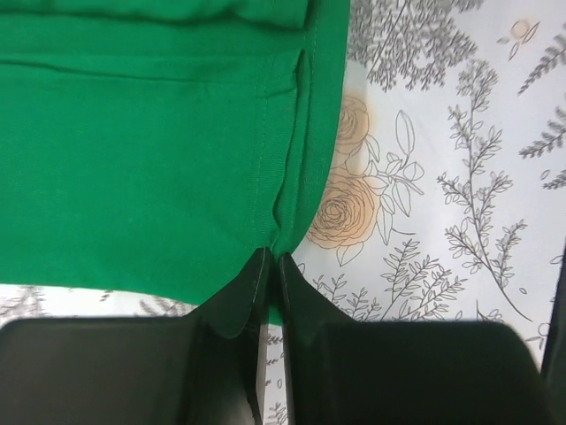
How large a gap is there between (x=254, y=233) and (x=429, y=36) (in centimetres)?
12.2

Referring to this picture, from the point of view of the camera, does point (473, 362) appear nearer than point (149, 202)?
Yes

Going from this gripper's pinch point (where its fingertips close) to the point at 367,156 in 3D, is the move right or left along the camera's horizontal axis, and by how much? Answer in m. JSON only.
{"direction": "right", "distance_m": 0.045}

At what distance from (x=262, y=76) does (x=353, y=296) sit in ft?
0.379

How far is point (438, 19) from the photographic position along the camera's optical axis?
0.157m

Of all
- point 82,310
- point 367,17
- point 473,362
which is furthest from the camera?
point 82,310

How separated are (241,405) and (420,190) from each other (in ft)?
0.435

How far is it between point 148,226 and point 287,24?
0.375 feet

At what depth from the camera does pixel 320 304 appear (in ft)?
0.288

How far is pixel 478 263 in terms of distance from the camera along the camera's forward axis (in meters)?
0.171

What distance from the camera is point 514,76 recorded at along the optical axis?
0.521 feet

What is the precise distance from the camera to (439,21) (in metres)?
0.157

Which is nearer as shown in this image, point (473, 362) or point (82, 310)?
point (473, 362)

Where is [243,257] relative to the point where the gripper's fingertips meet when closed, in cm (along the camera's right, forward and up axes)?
(-1.4, 2.0, -0.2)

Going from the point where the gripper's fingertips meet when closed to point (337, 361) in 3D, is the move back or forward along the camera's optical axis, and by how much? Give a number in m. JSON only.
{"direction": "back", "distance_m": 0.109}

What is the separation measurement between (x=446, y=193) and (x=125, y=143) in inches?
6.17

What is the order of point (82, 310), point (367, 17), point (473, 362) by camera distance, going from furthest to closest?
point (82, 310) → point (367, 17) → point (473, 362)

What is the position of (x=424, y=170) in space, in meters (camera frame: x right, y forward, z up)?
(0.071, 0.166, 0.022)

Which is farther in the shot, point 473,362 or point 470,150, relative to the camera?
point 470,150

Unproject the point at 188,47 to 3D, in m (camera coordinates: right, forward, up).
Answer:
(-0.040, 0.159, 0.077)

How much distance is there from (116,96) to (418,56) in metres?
0.143

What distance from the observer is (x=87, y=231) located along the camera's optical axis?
0.172 meters

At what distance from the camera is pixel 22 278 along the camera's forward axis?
0.178 meters

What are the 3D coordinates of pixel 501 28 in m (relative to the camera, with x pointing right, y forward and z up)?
(0.103, 0.156, 0.085)

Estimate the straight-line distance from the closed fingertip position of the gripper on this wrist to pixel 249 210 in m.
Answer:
0.029

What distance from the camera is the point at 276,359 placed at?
182 mm

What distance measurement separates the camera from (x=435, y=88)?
16.1 cm
